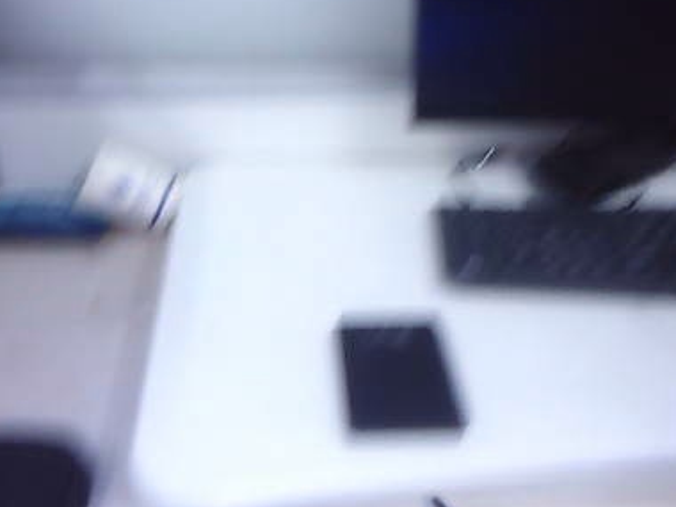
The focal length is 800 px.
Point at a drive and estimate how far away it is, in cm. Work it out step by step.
Position in the image: (397, 374)
Edge pixels: (340, 378), (450, 374)
Size in pixels = √((450 - 340)² + (378 - 374)²) = 110 px
Actual size ≈ 7.9 cm
Depth = focal length · actual size / size in pixels = 800 · 7.9 / 110 = 57.5 cm
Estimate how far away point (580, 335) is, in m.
0.64
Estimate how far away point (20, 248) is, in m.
0.83
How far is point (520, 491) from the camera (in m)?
0.55
